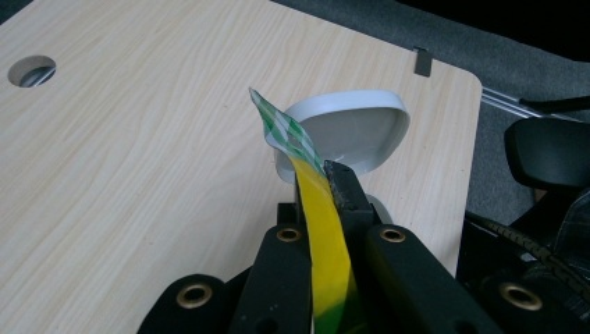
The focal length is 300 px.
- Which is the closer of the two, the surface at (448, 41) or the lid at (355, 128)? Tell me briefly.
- Should be the lid at (355, 128).
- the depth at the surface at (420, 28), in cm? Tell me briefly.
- That's 142.2 centimeters.
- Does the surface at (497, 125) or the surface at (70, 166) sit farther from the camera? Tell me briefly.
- Probably the surface at (497, 125).
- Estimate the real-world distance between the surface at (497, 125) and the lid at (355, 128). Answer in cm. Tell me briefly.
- Estimated: 132.4 centimeters.
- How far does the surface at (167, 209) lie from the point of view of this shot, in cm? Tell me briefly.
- It's about 29.6 centimeters away.
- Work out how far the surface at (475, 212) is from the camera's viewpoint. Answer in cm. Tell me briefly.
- Its depth is about 104.8 centimeters.
